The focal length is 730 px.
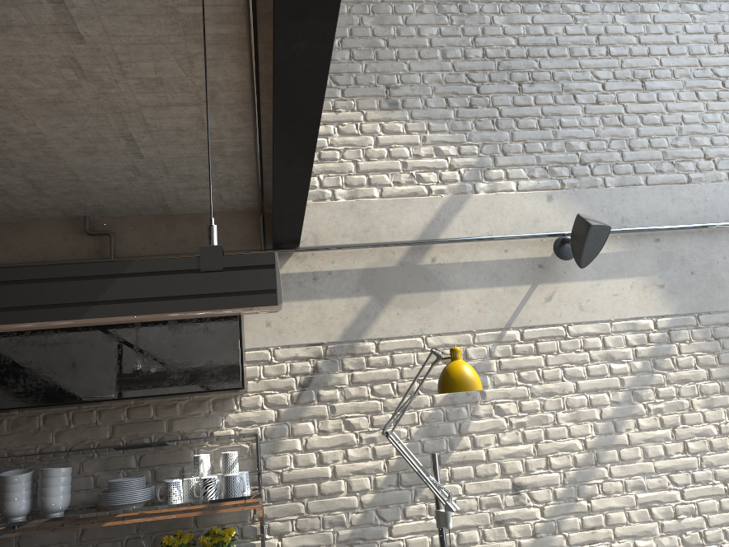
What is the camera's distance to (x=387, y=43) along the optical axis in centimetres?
428

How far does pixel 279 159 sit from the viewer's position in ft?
8.36

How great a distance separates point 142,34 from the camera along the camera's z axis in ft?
6.75

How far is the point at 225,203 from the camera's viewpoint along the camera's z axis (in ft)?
12.5

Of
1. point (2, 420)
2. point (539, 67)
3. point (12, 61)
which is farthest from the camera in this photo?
point (539, 67)

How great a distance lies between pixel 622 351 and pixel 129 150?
283cm

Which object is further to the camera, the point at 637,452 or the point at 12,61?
the point at 637,452

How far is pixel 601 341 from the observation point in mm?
4118

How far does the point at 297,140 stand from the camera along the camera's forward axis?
2.38m

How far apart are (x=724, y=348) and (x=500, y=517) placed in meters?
1.64

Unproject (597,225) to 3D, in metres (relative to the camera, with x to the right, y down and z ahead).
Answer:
(1.25, -0.26, 3.88)

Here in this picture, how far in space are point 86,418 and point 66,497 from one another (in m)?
0.40

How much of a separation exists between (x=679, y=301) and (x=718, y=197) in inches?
28.2

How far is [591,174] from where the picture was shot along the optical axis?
14.1 feet

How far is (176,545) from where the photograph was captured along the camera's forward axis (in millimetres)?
3472

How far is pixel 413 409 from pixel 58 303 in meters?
2.62

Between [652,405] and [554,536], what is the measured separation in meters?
0.91

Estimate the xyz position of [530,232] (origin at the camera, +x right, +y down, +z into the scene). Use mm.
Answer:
(955, -235, 4175)

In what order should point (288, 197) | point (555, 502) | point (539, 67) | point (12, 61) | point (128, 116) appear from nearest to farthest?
point (12, 61), point (128, 116), point (288, 197), point (555, 502), point (539, 67)

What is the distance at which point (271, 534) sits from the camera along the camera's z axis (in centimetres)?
372

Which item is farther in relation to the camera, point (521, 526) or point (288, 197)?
point (521, 526)

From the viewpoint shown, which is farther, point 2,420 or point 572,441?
point 572,441

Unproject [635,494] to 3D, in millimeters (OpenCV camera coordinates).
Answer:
(1470, 1197, 3986)
